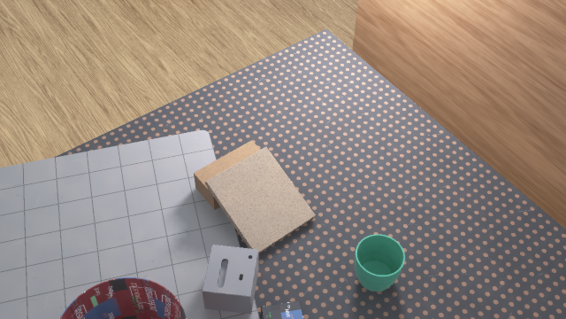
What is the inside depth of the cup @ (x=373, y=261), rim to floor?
5 cm
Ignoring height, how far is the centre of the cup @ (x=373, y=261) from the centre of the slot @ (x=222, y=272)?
20 cm
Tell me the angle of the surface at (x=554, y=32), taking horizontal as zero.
90 deg
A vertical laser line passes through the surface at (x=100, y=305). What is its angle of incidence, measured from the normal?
83 deg
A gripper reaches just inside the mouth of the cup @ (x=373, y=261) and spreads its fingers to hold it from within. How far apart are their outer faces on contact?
6 cm
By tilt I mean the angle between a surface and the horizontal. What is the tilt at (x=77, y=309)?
85 deg
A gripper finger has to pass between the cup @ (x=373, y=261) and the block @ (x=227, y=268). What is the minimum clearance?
12 cm
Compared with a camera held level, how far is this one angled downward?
50 deg
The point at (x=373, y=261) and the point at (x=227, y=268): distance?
20 cm
